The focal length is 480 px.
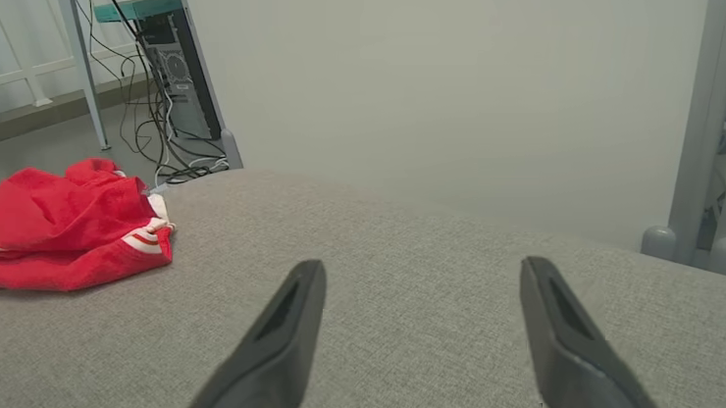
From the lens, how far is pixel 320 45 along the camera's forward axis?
2.803 ft

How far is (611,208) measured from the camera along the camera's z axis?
1.992 feet

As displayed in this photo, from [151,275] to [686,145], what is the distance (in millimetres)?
557

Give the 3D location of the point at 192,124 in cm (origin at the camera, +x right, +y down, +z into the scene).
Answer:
(-63.5, -29.7, 191.2)

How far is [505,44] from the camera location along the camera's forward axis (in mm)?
616

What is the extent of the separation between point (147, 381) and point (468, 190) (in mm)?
580

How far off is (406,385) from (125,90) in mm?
2847

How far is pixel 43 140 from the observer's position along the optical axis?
7.679 feet

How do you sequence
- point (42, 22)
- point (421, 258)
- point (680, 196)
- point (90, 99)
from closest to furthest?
point (421, 258), point (680, 196), point (90, 99), point (42, 22)

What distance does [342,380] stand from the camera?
0.829 feet

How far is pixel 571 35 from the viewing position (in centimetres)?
55.5

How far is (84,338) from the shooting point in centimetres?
32.8

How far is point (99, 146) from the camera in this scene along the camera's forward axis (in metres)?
2.118

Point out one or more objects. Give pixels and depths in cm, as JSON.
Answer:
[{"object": "garment", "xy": [40, 230], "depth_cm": 39.3}]

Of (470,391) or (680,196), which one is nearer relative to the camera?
(470,391)

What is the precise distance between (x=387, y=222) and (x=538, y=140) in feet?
1.052

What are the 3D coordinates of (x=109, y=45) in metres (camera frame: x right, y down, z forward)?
(-1.273, -0.795, 2.613)

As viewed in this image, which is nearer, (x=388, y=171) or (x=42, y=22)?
(x=388, y=171)
